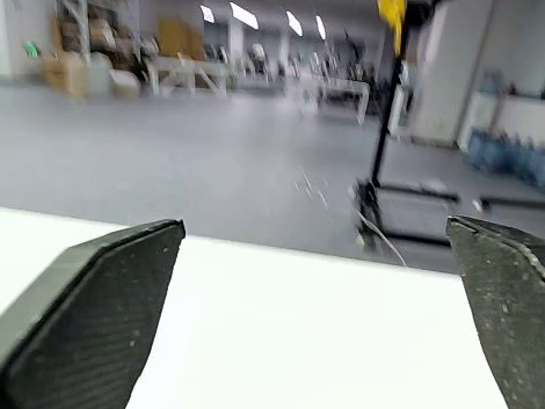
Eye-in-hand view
Need the closer of the surface at <164, 248> and the surface at <92, 362> to the camera. The surface at <92, 362>
Estimate how far the surface at <276, 406> lies from the surface at <484, 250> in the physical scene. (Unit: centimetres) About 22.6 cm
What is the depth value of the surface at <276, 406> (centimetres)? About 25.3 cm
Distance from camera to the surface at <484, 250>: does it exceed 10 cm? Reply YES or NO. NO
Where along the depth axis is the surface at <126, 330>, counting from the camera (centimetres)? About 7.5 cm
What is the depth value of the surface at <220, 385> (centimetres)? About 26.8 cm
How far is the surface at <118, 369> from where the picture was taken (centimetres)? About 7.2 cm
